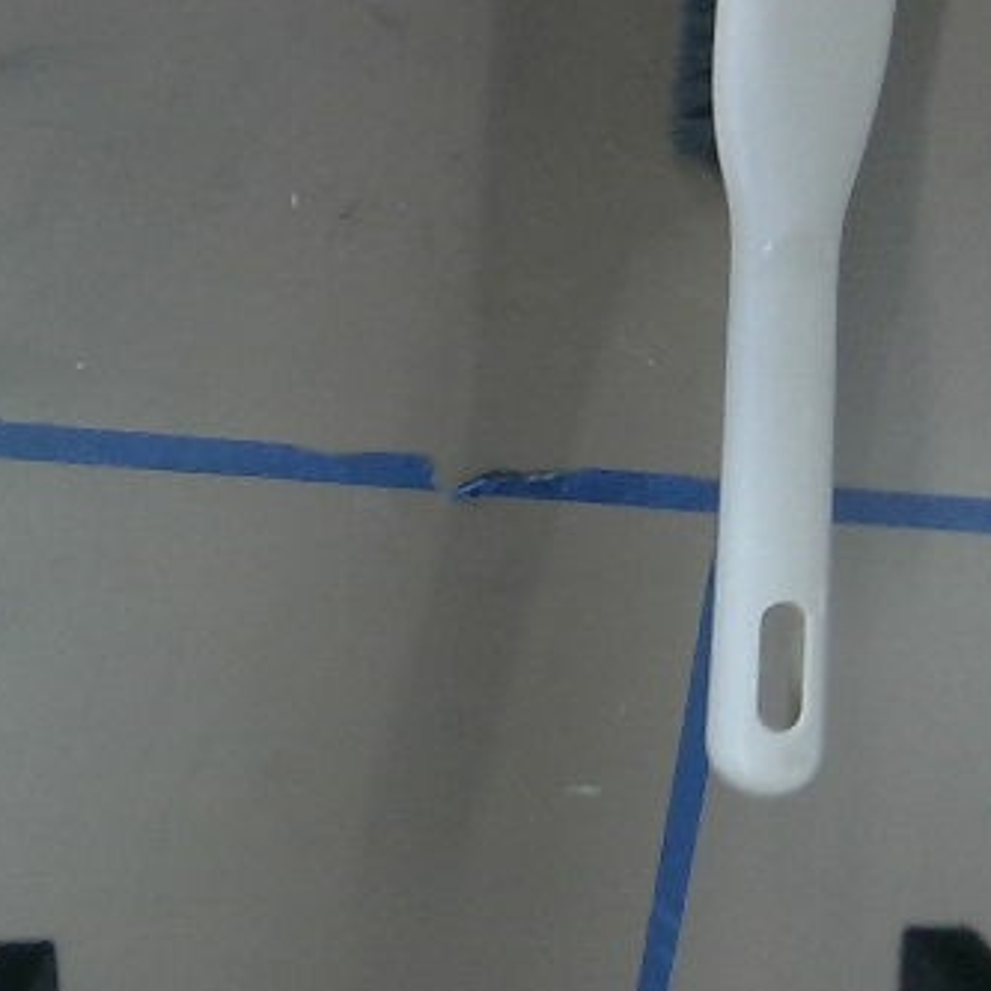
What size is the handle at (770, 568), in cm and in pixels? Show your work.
Physical size: about 12.3 cm
Endpoints: (764, 793), (780, 240)
Size in the image = sqrt((780 - 764)^2 + (793 - 240)^2) = 553 px
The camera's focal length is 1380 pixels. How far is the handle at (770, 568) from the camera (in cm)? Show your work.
Distance = focal length * physical size / size in the image = 1380 * 12.3 / 553 = 30.7 cm
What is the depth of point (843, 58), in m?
0.30
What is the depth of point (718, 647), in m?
0.31
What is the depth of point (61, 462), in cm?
36.7
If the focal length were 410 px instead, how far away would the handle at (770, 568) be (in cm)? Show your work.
Distance = focal length * physical size / size in the image = 410 * 12.3 / 553 = 9.1 cm
